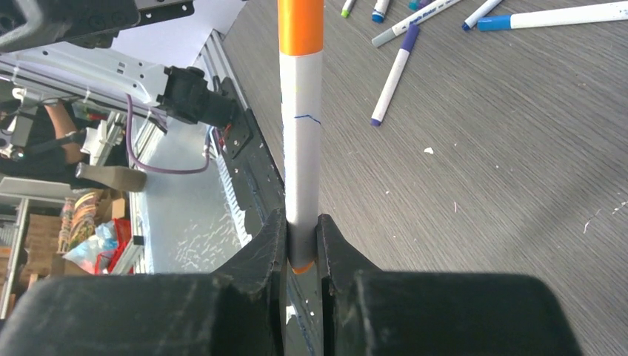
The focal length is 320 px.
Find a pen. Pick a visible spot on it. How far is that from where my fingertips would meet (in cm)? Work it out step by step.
Where the fingertips would meet: at (303, 221), depth ≈ 14.9 cm
Pen: at (412, 30), depth ≈ 36.6 cm
Ahead = object depth - fingertip depth = 36.6 - 14.9 = 21.7 cm
Right of the fingertips ≈ 12.1 cm
Down from the fingertips ≈ -19.2 cm
Total distance = sqrt(ahead^2 + right^2 + down^2) = sqrt(21.7^2 + 12.1^2 + (-19.2)^2) = 31.4 cm
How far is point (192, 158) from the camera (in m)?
0.742
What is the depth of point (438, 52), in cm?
34.6
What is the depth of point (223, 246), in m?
0.568
